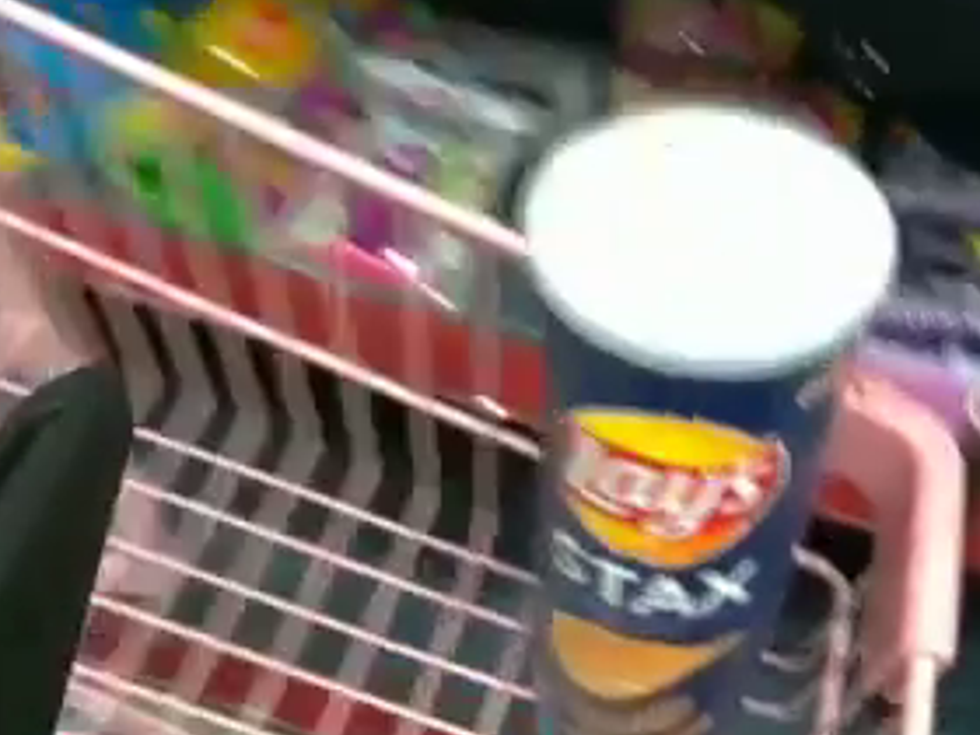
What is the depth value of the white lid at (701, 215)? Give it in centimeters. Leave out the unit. 23.4
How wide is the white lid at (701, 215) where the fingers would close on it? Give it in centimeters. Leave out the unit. 7.3
